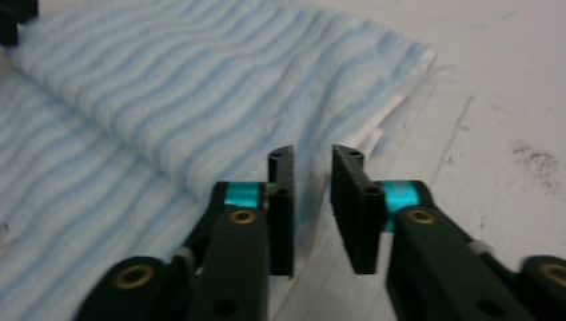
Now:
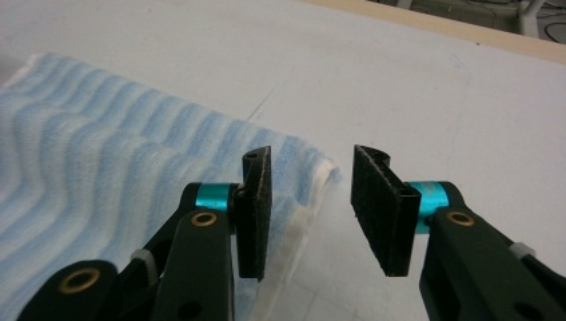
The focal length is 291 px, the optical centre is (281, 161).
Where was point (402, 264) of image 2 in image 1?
on the gripper
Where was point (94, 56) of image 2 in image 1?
out of view
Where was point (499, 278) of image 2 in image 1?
on the gripper
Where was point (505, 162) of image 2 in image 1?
out of view
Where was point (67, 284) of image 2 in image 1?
on the gripper
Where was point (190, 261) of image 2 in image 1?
on the gripper
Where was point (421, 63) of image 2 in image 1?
out of view
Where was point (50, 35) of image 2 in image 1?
out of view
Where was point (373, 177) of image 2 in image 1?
on the gripper
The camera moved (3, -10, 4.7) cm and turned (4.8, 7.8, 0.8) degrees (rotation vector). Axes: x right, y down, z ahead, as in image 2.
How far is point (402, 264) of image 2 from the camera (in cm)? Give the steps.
In image 1: it moves with the camera, so can't triangulate
Depth by eye ~ 7.6 cm
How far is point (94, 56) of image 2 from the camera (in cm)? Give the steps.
In image 1: out of view, so can't triangulate
Depth by eye ~ 25.8 cm
